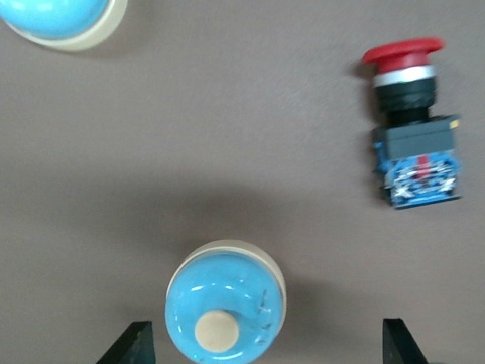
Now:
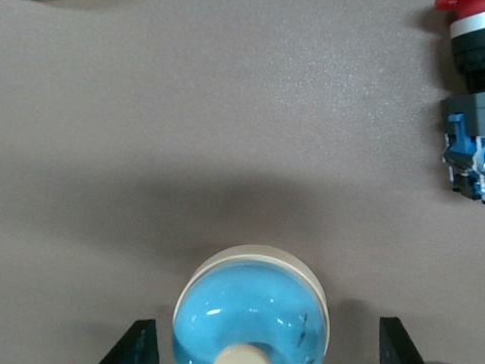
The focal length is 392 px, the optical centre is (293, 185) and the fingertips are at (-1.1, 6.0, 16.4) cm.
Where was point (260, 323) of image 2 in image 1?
[231, 296]
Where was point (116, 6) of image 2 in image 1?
[124, 58]
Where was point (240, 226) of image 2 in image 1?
[219, 225]
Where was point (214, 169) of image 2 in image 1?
[198, 181]
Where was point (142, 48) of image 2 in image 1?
[144, 89]
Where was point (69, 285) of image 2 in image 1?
[84, 271]
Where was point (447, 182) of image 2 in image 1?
[375, 191]
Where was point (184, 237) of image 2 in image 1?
[175, 233]
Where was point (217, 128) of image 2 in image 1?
[201, 150]
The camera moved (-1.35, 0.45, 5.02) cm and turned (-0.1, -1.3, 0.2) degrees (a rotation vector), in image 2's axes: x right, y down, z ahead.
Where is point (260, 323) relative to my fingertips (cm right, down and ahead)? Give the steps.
Match in image 1: (231, 296)
Lens distortion: small
Corrected for the turn = (231, 296) rotated by (0.1, 1.3, -0.2) degrees = (240, 295)
Parallax in y = 295 - 323 = -28 px
Pixels from centre = 295 - 185 = 110 px
Depth = (focal length × move down - pixels from centre × move ahead) / parallax = (392 × 0.45 - 110 × 5.02) / (-28) = (176.4 - 552.2) / (-28) = -375.8 / (-28) = 13.4 cm
Right of the camera = (x - centre x) × depth / focal length = (260 - 293) × 13.4 / 392 = -1.1 cm
Down from the camera = (y - centre y) × depth / focal length = (323 - 185) × 13.4 / 392 = 4.7 cm
Offset = (right, down, depth) - fingertips = (-1.1, 4.7, 13.4) - (-1.1, 6.0, 16.4) = (0.0, -1.3, -3.0) cm
If I closed now, would that point be between the fingertips? maybe
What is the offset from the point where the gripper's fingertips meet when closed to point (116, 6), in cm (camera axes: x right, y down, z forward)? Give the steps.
Match in image 1: (124, 58)
Lens distortion: small
Corrected for the turn = (124, 58) rotated by (0.1, 1.3, -0.2) degrees = (134, 59)
Parallax in y = 59 - 6 = 53 px
Pixels from centre = 59 - 185 = -126 px
Depth = (focal length × move down - pixels from centre × move ahead) / parallax = (392 × 0.45 - (-126) × 5.02) / 53 = (176.4 - (-632.52)) / 53 = 808.92 / 53 = 15.3 cm
Right of the camera = (x - centre x) × depth / focal length = (116 - 293) × 15.3 / 392 = -6.9 cm
Down from the camera = (y - centre y) × depth / focal length = (6 - 185) × 15.3 / 392 = -7.0 cm
Offset = (right, down, depth) - fingertips = (-6.9, -7.0, 15.3) - (-1.1, 6.0, 16.4) = (-5.8, -13.0, -1.1) cm
If I closed now, would that point be between the fingertips? no
